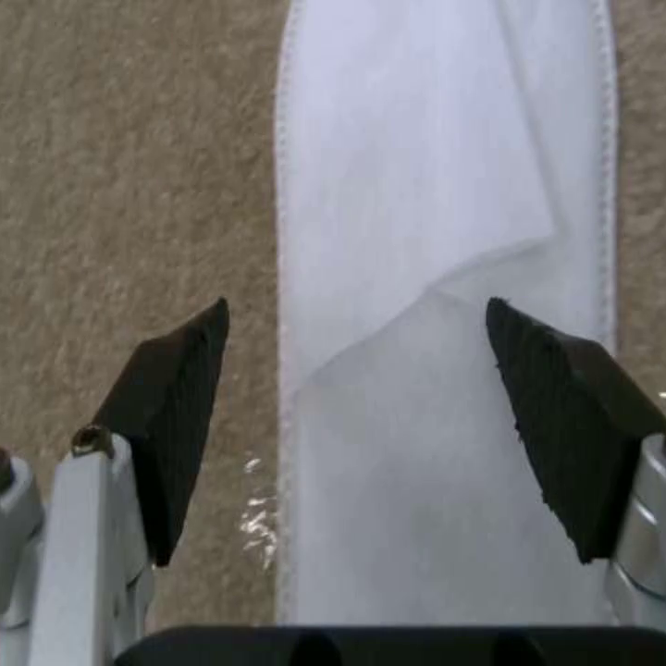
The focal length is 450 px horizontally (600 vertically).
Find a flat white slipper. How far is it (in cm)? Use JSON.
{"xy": [440, 232], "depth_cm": 14.8}
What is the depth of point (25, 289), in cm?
18.1
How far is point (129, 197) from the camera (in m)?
0.182
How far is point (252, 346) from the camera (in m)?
0.157
